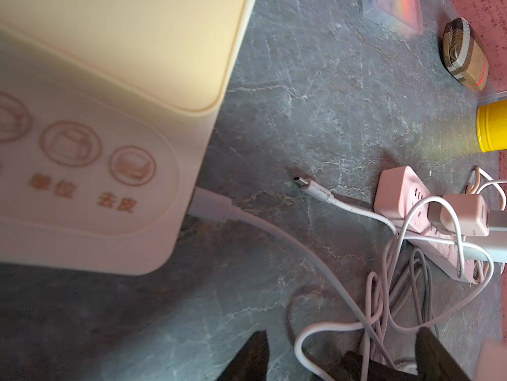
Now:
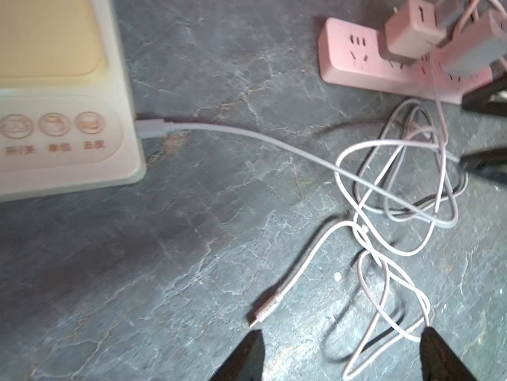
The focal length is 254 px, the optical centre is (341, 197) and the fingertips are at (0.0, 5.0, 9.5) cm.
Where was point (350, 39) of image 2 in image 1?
[415, 191]
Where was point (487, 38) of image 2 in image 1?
[506, 247]
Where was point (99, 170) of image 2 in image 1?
[103, 253]
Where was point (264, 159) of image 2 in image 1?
[298, 280]
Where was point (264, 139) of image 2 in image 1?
[307, 254]
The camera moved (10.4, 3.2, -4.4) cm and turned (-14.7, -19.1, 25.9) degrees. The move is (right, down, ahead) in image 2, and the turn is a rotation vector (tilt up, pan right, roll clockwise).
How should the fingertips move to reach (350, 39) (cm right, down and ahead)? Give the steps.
In image 1: (415, 191)
Lens distortion: small
Corrected for the turn = (415, 191) rotated by (14.7, 19.1, -25.9) degrees = (497, 56)
Parallax in x = 497 - 350 = 147 px
Pixels from centre = 497 - 341 = 156 px
Depth = (focal length × move right - pixels from centre × move ahead) / parallax = (254 × 10.4 - 156 × (-4.4)) / 147 = (2641.6 - (-686.4)) / 147 = 3328 / 147 = 22.6 cm
Right of the camera ≈ 0.8 cm
Down from the camera ≈ -13.1 cm
Offset = (right, down, depth) - fingertips = (0.8, -13.1, 22.6) - (0.0, 5.0, 9.5) = (0.8, -18.1, 13.1) cm
Between the fingers? no
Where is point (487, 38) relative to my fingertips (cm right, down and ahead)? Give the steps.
In image 1: (506, 247)
Lens distortion: small
Corrected for the turn = (506, 247) rotated by (14.7, 19.1, -25.9) degrees = (663, 57)
Parallax in x = 663 - 487 = 176 px
Pixels from centre = 663 - 341 = 322 px
Depth = (focal length × move right - pixels from centre × move ahead) / parallax = (254 × 10.4 - 322 × (-4.4)) / 176 = (2641.6 - (-1416.8)) / 176 = 4058.4 / 176 = 23.1 cm
Right of the camera ≈ 13.3 cm
Down from the camera ≈ -13.6 cm
Offset = (right, down, depth) - fingertips = (13.3, -13.6, 23.1) - (0.0, 5.0, 9.5) = (13.3, -18.6, 13.6) cm
Between the fingers? no
